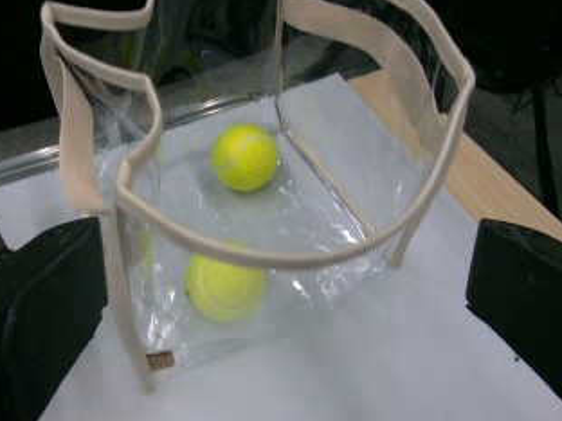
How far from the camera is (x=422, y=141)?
25.9 cm

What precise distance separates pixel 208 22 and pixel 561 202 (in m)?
1.307

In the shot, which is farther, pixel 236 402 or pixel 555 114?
pixel 555 114

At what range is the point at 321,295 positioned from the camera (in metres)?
0.354

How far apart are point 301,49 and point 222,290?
229 mm

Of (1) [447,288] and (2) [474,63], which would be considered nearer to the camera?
(1) [447,288]

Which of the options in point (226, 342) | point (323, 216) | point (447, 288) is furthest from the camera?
point (323, 216)

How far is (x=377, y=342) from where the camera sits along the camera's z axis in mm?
334

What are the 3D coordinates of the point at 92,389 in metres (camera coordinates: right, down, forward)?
(-0.149, 0.142, 0.300)

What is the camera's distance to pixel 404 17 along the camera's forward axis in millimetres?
264

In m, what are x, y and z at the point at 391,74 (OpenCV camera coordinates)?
(0.081, -0.100, 0.293)

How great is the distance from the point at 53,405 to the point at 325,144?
36.1 centimetres

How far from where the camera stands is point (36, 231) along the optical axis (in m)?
0.371

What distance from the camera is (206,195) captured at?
40.8 centimetres

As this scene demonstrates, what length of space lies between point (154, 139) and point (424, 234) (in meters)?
0.300

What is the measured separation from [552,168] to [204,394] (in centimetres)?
141.9

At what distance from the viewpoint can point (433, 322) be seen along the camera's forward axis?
1.135 feet

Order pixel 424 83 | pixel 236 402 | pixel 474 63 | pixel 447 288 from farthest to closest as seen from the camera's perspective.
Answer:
pixel 474 63 > pixel 447 288 > pixel 236 402 > pixel 424 83

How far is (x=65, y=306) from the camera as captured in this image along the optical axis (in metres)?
0.070

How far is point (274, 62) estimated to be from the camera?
0.386 meters

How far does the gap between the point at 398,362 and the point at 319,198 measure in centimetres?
17.2

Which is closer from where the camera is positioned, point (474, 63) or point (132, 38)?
point (132, 38)

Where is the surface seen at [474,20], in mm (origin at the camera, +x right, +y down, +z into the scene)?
(690, -681, 1439)
